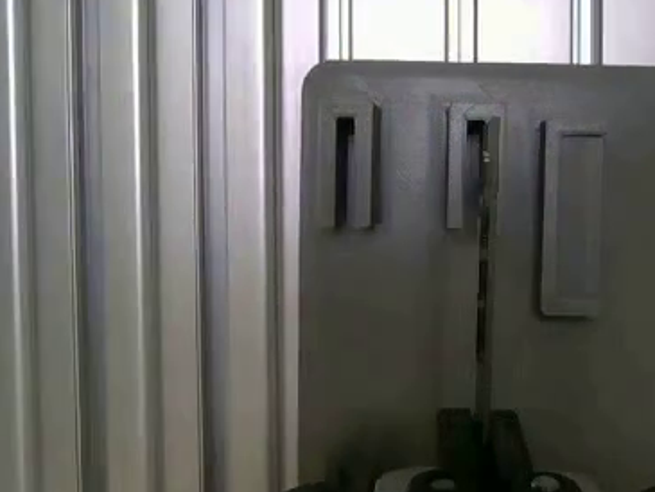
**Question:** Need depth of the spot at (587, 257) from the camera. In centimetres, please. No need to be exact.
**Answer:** 20

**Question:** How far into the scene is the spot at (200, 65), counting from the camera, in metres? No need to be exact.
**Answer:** 0.23

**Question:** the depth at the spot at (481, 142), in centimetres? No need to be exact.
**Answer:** 20

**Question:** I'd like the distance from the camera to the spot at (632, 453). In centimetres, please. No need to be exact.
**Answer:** 21

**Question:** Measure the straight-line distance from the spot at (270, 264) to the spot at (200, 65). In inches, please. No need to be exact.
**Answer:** 3

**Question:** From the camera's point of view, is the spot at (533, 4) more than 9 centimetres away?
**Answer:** yes

